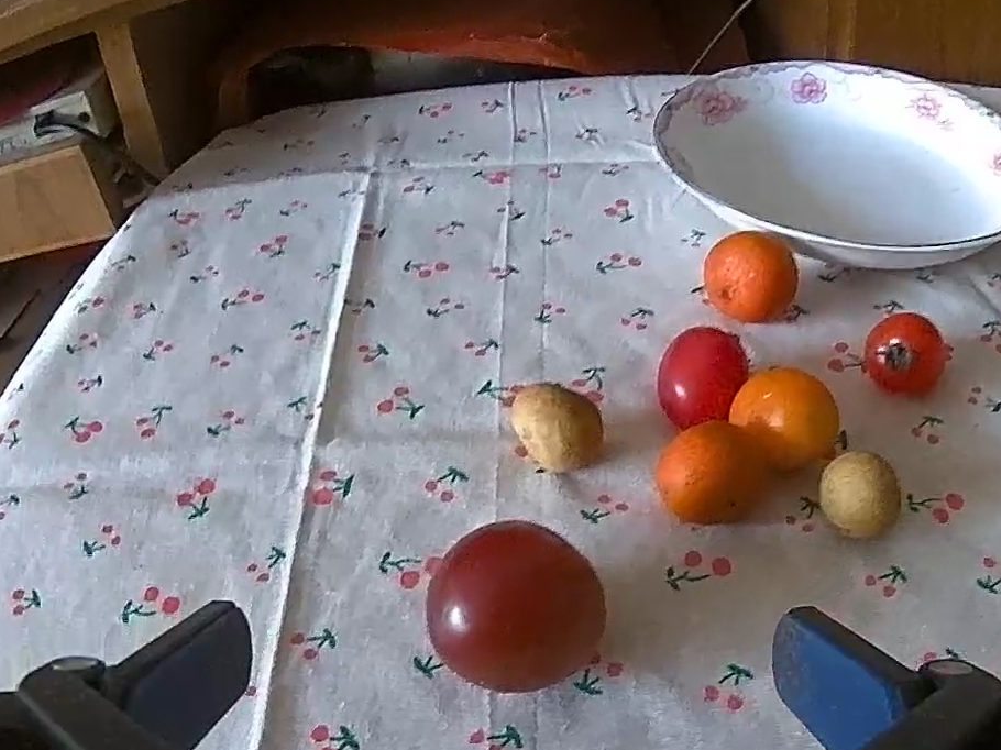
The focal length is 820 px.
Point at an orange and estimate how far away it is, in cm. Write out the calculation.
Pixel: (787, 409)
Opposite edges: (751, 375), (828, 457)
Apparent size = √((828 - 751)² + (457 - 375)²) = 112 px
Real size ≈ 3.4 cm
Distance from the camera = focal length × real size / apparent size = 820 × 3.4 / 112 = 24.9 cm
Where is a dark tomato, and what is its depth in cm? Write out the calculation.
Pixel: (518, 603)
Opposite edges: (426, 606), (605, 606)
Apparent size = 605 - 426 = 179 px
Real size ≈ 4.2 cm
Distance from the camera = focal length × real size / apparent size = 820 × 4.2 / 179 = 19.2 cm
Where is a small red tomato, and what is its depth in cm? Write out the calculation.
Pixel: (702, 370)
Opposite edges: (674, 426), (723, 330)
Apparent size = √((723 - 674)² + (426 - 330)²) = 108 px
Real size ≈ 3.5 cm
Distance from the camera = focal length × real size / apparent size = 820 × 3.5 / 108 = 26.6 cm
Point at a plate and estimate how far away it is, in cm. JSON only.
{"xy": [872, 166], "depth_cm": 36.2}
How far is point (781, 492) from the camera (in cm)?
24.0
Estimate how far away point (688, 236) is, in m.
0.346
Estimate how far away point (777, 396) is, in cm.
23.1
